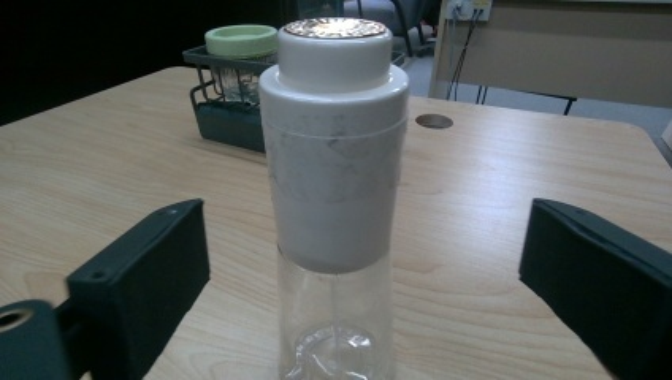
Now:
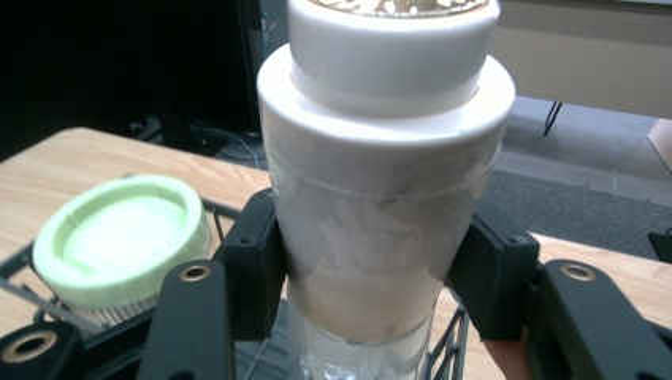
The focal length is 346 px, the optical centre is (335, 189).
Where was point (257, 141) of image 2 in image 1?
hidden
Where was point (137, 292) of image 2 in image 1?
[250, 48]
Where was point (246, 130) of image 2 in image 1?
hidden
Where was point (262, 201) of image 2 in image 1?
on the gripper
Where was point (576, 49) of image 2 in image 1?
[572, 47]
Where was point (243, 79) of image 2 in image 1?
hidden
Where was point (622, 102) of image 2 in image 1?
[619, 93]
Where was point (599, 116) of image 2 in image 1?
[613, 119]
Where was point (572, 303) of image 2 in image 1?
on the gripper
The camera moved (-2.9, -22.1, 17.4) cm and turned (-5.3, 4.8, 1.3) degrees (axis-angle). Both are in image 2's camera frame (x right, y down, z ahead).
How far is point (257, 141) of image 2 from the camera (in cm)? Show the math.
In image 1: hidden, so can't triangulate
Depth by eye ≈ 154.7 cm
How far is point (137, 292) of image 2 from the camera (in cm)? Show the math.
In image 1: (250, 48)
Lens distortion: small
Without the rotation = (250, 48) rotated by (5.3, -4.8, -1.3) degrees = (210, 7)
Shift in y = 7 − 292 = -285 px
Pixels from centre = 7 − 189 = -182 px
Depth = (focal length × move down − pixels from centre × move ahead) / shift = (346 × (-22.1) − (-182) × 17.4) / (-285) = (-7646.6 − (-3166.8)) / (-285) = -4479.8 / (-285) = 15.7 cm
